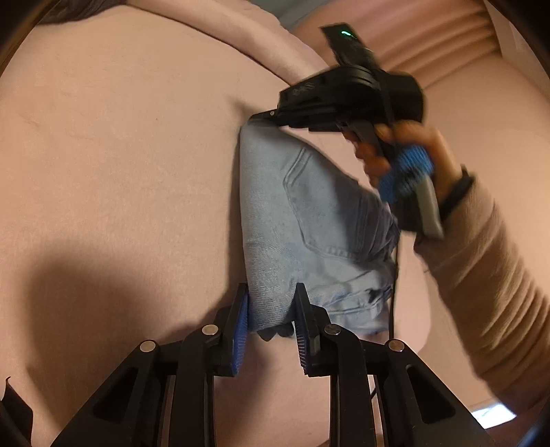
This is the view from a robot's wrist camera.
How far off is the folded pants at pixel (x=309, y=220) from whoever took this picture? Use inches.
Depth: 7.0 in.
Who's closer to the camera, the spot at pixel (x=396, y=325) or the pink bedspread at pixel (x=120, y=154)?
That's the pink bedspread at pixel (x=120, y=154).
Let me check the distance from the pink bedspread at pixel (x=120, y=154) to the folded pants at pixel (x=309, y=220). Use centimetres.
Around 15.3 cm.
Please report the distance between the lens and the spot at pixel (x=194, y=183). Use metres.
It's about 0.137 m away.
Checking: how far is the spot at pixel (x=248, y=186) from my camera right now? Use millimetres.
It's 151 mm away.
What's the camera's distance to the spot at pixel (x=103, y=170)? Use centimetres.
9.1 cm, roughly.
